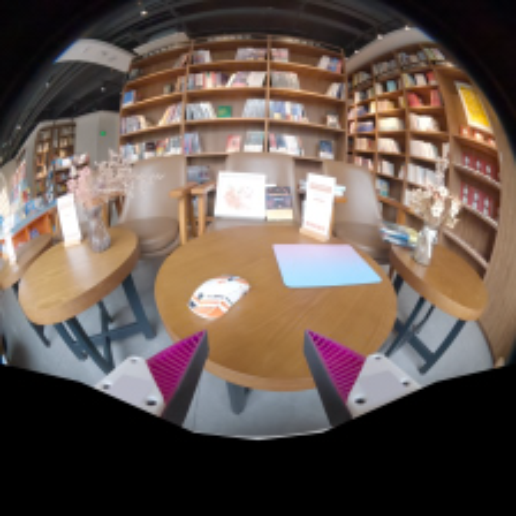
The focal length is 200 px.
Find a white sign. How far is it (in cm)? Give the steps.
Position in the image: (238, 196)
Edges: (217, 194), (263, 194)
Size in the image = 263 - 217 = 46 px
Actual size ≈ 26.7 cm
Depth = focal length * actual size / size in the image = 200 * 26.7 / 46 = 116.1 cm
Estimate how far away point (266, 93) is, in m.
1.507
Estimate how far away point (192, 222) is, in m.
1.342
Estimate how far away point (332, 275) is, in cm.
46.2
